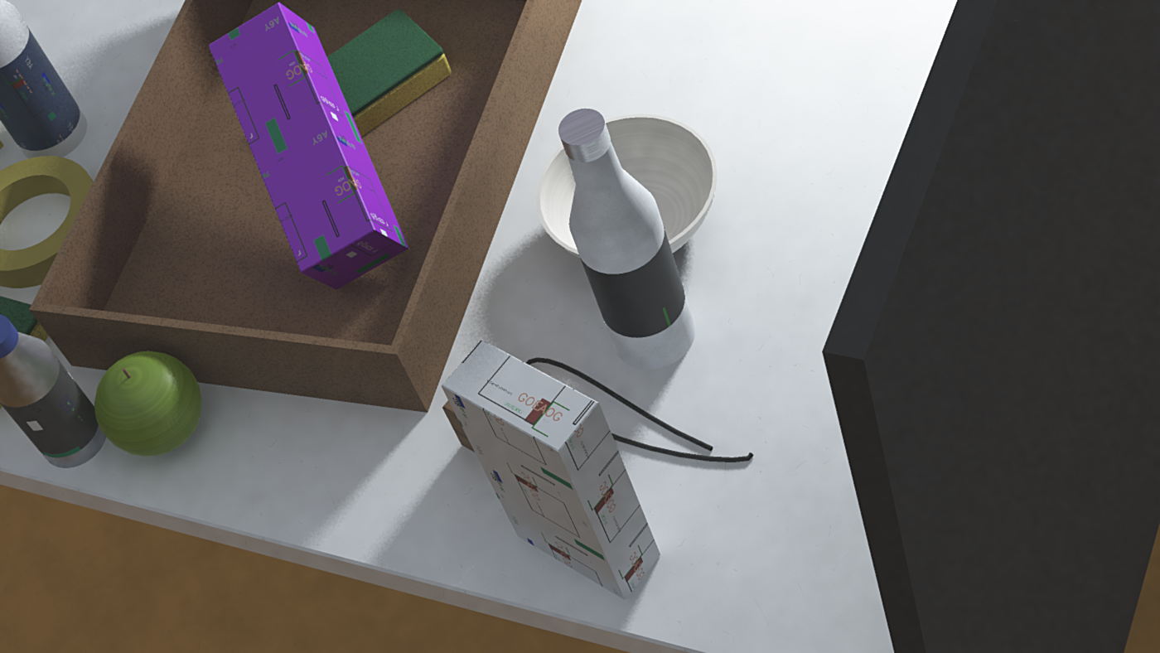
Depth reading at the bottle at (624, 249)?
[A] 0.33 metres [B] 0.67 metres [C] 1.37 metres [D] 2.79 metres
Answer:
C
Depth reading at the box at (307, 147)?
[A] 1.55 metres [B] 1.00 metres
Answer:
A
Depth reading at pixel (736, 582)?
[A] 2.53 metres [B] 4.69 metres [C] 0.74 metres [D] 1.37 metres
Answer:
D
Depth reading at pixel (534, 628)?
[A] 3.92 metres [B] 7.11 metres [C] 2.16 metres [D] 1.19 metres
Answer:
C
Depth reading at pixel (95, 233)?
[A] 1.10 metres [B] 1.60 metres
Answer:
B
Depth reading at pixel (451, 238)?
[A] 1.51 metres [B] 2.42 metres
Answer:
A
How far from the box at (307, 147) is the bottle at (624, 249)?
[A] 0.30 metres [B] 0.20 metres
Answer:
A
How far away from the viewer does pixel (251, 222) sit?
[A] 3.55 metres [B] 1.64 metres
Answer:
B
